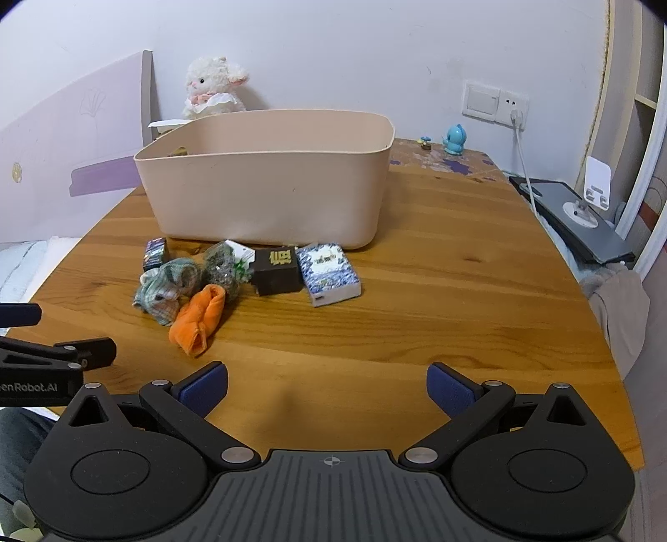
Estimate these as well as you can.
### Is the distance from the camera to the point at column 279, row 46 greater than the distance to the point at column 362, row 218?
Yes.

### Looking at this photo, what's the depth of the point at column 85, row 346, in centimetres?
Around 13.7cm.

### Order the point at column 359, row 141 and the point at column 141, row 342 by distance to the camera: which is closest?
The point at column 141, row 342.

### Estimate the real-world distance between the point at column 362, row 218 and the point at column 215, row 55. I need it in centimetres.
Around 64.7cm.

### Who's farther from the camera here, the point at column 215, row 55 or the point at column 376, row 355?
The point at column 215, row 55.

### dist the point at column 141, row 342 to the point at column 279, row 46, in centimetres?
Around 68.7cm.

